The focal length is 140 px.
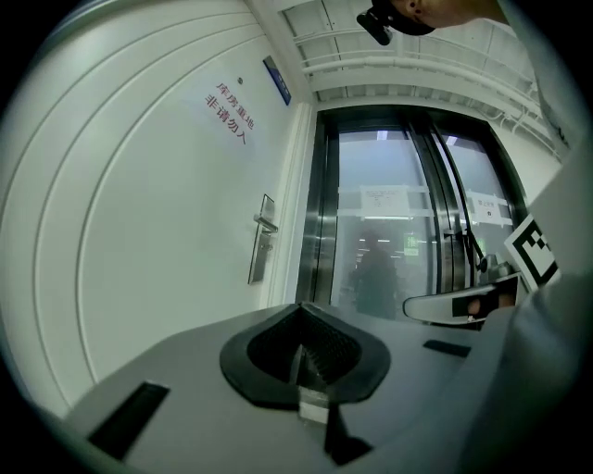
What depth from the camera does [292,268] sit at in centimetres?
71.3

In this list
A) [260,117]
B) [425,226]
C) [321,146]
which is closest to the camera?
[260,117]

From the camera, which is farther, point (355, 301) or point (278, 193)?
point (355, 301)

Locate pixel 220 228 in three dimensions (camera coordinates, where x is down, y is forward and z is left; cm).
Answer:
(-2.5, 34.3, 20.5)

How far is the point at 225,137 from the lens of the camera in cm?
31.8

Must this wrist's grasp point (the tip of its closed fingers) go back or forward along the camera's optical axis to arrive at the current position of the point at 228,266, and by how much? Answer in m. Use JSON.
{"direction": "forward", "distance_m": 0.263}

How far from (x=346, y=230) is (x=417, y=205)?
51.3 cm

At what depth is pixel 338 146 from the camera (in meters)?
1.055

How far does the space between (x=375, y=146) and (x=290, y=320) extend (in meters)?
1.330

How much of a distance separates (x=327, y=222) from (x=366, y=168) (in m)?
0.518

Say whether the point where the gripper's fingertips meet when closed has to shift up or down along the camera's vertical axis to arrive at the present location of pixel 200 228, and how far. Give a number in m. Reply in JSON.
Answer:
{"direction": "up", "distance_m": 0.075}

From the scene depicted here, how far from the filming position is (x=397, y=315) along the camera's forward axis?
65.2 centimetres

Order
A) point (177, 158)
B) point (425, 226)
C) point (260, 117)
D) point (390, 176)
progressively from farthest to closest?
point (390, 176)
point (425, 226)
point (260, 117)
point (177, 158)

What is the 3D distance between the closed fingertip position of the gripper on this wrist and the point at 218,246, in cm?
31.6

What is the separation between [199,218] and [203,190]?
0.069 m

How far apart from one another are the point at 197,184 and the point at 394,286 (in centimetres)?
99.2

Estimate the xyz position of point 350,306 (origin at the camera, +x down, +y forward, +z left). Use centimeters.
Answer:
(42.2, 76.8, -32.3)

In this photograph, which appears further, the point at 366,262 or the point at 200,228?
the point at 366,262

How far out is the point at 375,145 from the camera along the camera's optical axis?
3.078 ft

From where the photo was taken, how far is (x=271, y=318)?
85 millimetres

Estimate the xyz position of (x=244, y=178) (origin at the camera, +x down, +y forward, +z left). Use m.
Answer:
(-0.189, 0.409, 0.169)

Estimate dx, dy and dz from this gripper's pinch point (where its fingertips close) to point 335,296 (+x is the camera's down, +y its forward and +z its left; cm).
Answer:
(31.6, 70.5, -23.1)

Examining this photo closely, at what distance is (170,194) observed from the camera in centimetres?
21.5

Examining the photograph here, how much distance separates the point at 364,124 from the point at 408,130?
15.52 inches

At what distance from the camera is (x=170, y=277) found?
0.710ft

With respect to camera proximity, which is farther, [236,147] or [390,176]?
[390,176]

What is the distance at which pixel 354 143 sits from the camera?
1012 millimetres
